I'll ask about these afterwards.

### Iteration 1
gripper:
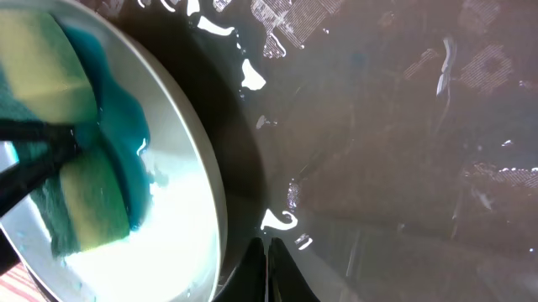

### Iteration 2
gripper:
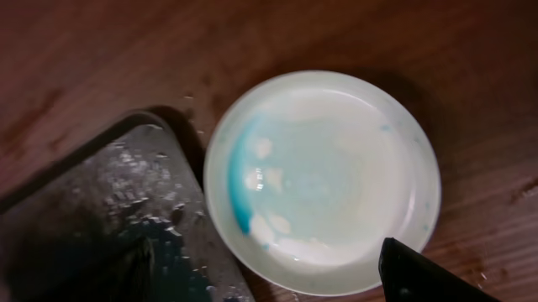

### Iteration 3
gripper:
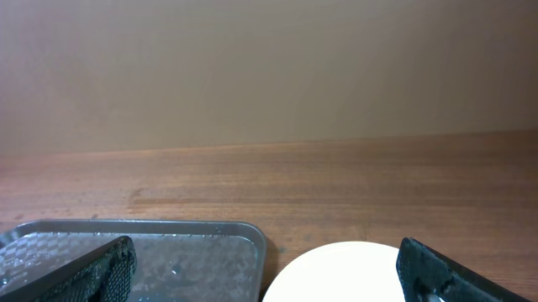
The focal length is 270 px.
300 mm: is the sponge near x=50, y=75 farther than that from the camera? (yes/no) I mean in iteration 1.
no
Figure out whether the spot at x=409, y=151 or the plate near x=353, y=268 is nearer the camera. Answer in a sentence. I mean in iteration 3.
I'd say the plate near x=353, y=268.
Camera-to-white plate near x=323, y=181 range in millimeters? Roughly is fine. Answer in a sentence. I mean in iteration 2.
It's 241 mm away.
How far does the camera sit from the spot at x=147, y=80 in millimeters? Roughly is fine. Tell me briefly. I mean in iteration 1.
Somewhere near 121 mm.
